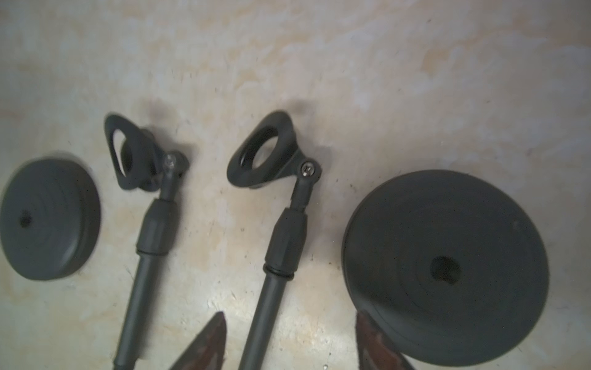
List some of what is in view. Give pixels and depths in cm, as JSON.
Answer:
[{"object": "black pole", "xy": [281, 250], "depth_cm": 14.1}]

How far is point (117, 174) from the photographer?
0.558ft

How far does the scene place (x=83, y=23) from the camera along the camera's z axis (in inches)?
8.90

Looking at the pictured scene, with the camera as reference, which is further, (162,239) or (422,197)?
(162,239)

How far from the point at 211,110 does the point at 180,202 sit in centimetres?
8.1

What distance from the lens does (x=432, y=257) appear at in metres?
0.127

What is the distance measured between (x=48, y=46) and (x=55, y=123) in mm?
87

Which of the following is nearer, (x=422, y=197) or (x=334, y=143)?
(x=422, y=197)

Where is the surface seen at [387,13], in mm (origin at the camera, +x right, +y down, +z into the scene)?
(72, -128, 155)

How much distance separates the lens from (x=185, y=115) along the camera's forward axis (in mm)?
190

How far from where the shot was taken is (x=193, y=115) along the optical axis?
188 mm

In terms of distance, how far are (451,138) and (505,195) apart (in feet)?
0.147

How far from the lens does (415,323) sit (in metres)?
0.128

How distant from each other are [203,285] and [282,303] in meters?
0.071

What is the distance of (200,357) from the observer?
0.221ft

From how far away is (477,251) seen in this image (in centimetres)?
12.2

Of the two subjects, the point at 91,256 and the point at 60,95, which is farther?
the point at 60,95

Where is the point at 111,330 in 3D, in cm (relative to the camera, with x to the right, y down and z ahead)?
(-17.2, 11.9, 19.7)
